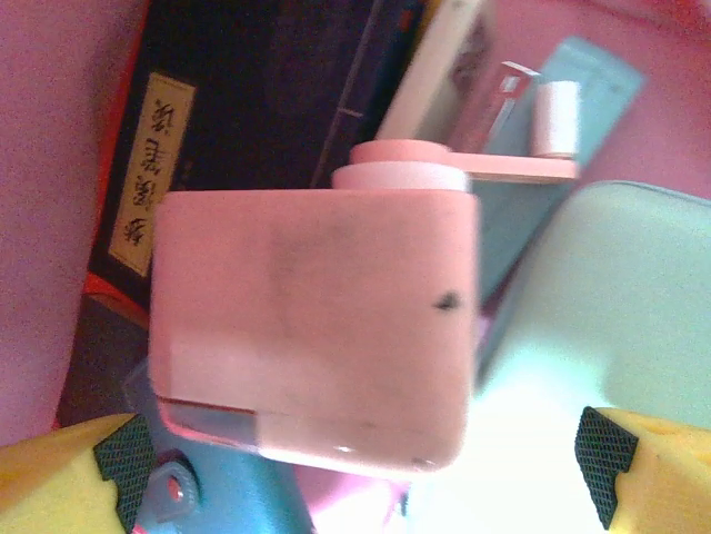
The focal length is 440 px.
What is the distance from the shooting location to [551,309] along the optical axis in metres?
0.118

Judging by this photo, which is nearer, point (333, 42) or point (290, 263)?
point (290, 263)

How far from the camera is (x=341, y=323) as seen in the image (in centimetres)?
9.1

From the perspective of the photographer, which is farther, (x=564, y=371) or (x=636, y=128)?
(x=636, y=128)

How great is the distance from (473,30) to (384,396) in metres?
0.119

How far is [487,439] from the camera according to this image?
12.6 centimetres

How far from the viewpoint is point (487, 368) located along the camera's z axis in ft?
0.415

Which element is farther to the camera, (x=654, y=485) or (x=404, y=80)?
(x=404, y=80)

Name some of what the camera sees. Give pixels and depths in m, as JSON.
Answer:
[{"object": "pale mint case", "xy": [622, 323], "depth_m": 0.111}, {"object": "yellow label", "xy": [168, 119], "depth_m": 0.196}]

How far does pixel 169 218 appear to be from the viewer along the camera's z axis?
0.104m

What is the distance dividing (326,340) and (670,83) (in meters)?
0.138

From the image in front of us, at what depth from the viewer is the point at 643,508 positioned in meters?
0.073

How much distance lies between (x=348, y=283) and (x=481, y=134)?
3.10 inches

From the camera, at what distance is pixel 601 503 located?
0.086 m

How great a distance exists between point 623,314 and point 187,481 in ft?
0.520

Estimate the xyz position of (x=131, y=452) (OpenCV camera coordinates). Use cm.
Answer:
(-4.6, 3.7, 8.6)

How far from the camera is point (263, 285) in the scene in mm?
96

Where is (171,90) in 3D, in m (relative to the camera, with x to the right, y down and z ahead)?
(-0.085, -0.079, 0.194)
